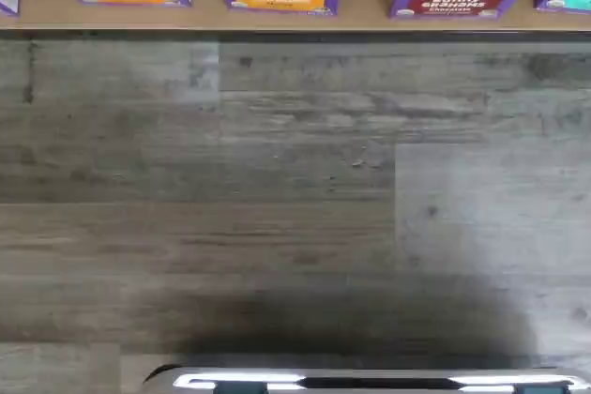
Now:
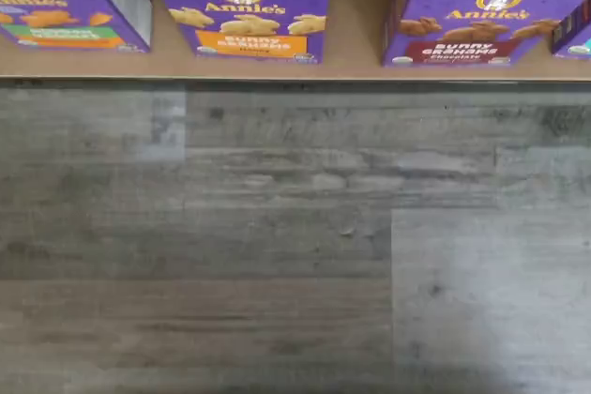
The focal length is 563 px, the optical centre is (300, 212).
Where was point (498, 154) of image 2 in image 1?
[488, 96]
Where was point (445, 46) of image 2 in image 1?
[440, 0]
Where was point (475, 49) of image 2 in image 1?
[466, 2]
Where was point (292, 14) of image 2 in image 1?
out of view
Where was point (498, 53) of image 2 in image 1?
[486, 6]
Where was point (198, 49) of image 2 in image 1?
[232, 4]
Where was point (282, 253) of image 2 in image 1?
[302, 181]
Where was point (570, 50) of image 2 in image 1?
[549, 3]
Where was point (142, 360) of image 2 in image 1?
[186, 269]
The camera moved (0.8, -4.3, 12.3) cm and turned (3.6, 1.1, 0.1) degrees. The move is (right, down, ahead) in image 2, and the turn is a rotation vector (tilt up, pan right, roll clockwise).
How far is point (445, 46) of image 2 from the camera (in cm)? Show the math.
Match in image 1: (440, 0)
Lens distortion: small
Corrected for the turn = (440, 0) rotated by (-3.6, -1.1, -0.1) degrees = (425, 40)
Disparity in x = 425 - 445 = -20 px
Pixels from centre = 425 - 300 = 125 px
Depth = (focal length × move right - pixels from centre × move ahead) / disparity = (563 × 0.8 - 125 × 12.3) / (-20) = (450.4 - 1537.5) / (-20) = -1087.1 / (-20) = 54.4 cm
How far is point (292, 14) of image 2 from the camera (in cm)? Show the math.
Match in image 1: out of view, so can't triangulate
Estimated depth ≈ 48.4 cm
